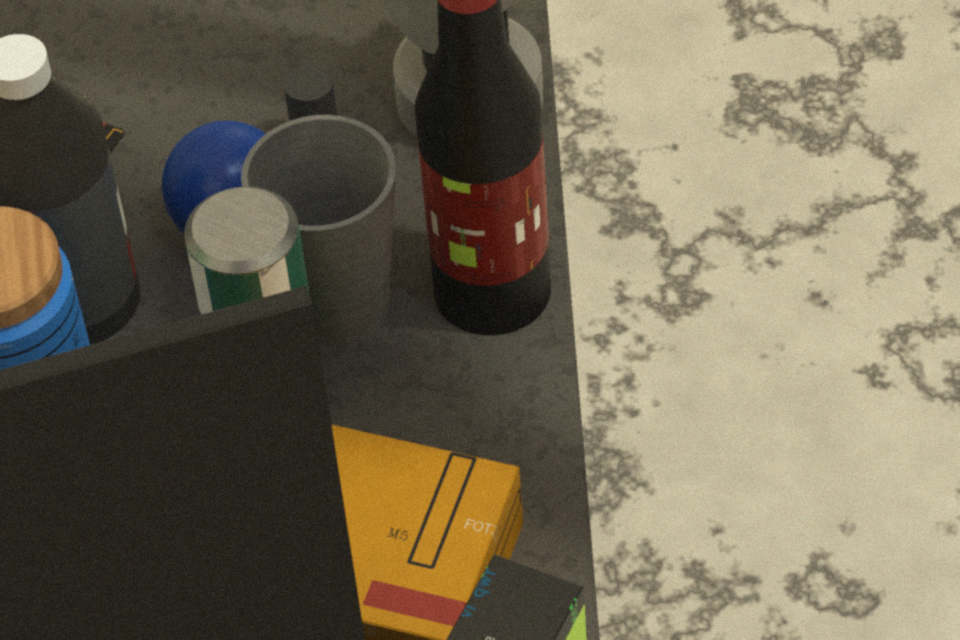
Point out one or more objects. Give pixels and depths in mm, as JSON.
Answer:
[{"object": "bottle", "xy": [66, 182], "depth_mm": 1403}]

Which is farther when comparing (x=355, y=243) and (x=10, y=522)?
(x=355, y=243)

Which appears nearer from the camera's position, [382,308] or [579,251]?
[382,308]

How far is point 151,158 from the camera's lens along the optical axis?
5.163 ft

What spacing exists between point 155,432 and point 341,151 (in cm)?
52.3

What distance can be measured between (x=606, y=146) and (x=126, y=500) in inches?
63.69

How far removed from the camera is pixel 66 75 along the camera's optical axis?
5.302 feet

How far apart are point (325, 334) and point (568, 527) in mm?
166

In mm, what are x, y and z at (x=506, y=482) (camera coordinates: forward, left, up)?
(1369, -12, -75)

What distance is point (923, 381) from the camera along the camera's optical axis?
2.380 m

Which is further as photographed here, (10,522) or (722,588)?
(722,588)

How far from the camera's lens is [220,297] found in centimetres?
136.6

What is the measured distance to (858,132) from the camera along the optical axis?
2554 mm

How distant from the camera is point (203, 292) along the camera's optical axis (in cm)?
137.3

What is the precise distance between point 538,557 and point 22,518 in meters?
0.474

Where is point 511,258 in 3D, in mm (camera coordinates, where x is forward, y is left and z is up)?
(1442, -15, 30)

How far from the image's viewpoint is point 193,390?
94.0cm

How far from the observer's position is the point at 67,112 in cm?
139.8
